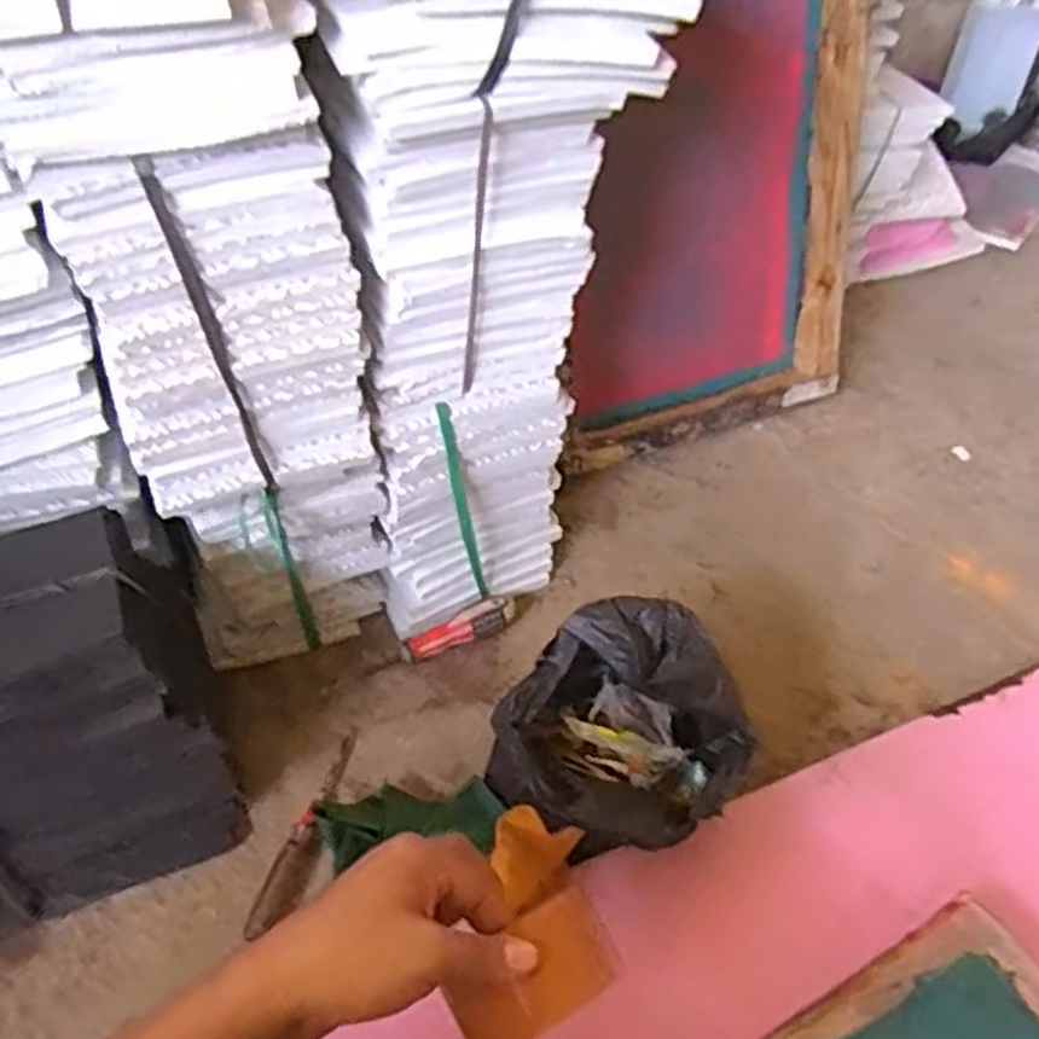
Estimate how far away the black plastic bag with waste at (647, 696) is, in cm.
69.3
